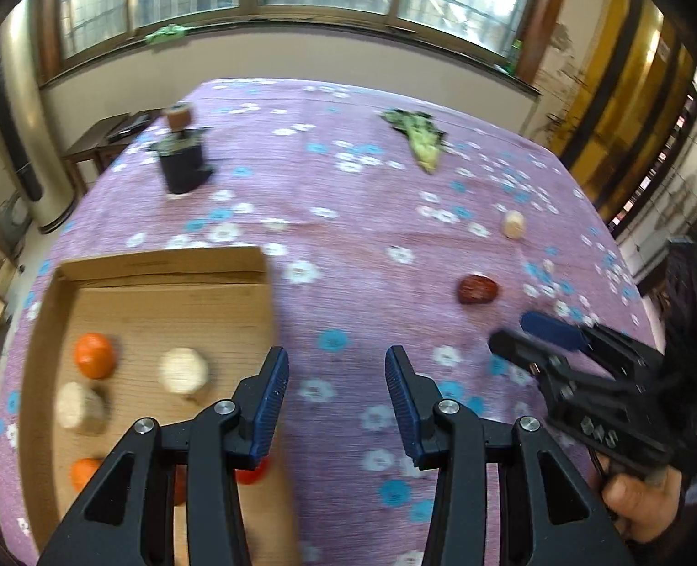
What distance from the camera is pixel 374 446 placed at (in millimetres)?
162

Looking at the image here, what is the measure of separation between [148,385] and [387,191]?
0.297 m

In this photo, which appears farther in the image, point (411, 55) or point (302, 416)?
point (411, 55)

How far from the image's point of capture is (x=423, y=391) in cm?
8.7

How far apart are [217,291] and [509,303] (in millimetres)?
263

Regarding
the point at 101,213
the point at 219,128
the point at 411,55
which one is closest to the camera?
the point at 101,213

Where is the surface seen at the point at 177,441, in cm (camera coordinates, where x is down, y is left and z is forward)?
(4.7, 5.0, 6.2)

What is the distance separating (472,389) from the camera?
0.636 feet

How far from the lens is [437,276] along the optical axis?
0.248 m

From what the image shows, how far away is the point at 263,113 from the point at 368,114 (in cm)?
17.9

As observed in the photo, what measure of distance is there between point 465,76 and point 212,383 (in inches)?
54.73

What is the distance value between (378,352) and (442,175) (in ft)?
0.890

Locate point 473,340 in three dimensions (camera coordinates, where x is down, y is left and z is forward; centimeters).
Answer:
(4.8, -10.6, 21.8)

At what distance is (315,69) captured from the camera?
931mm

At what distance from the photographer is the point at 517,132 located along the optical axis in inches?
44.37

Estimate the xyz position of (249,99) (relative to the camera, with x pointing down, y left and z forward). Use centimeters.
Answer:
(-33.5, 17.6, 41.1)

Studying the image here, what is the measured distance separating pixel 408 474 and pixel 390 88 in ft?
4.269

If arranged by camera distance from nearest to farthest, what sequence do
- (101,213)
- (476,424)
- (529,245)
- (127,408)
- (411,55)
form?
(476,424)
(127,408)
(101,213)
(529,245)
(411,55)

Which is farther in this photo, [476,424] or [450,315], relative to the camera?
[450,315]

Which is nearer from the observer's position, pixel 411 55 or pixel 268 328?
pixel 268 328

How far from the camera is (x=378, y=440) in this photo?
0.165 m

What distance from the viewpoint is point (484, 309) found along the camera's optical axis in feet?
0.779

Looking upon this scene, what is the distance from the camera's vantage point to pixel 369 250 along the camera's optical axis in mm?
250
